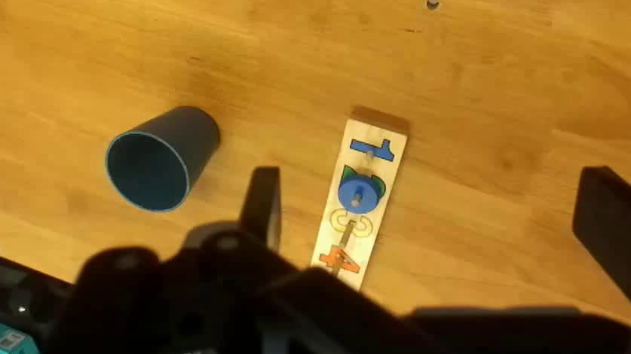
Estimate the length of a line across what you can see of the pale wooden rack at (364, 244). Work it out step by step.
Actual span ~ 5.3 cm
Edges: (329, 192), (385, 208)
Span in pixels = sqrt((385 - 329)**2 + (208 - 192)**2) = 58 px
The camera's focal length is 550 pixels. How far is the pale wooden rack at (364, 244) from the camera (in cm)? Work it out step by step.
Distance from the camera = focal length * actual span / span in pixels = 550 * 5.3 / 58 = 50.3 cm
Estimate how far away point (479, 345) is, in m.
0.088
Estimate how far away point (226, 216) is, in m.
0.555
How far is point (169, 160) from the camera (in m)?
0.509
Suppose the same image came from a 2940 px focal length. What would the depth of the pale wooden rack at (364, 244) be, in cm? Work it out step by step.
Distance from the camera = focal length * actual span / span in pixels = 2940 * 5.3 / 58 = 268.7 cm
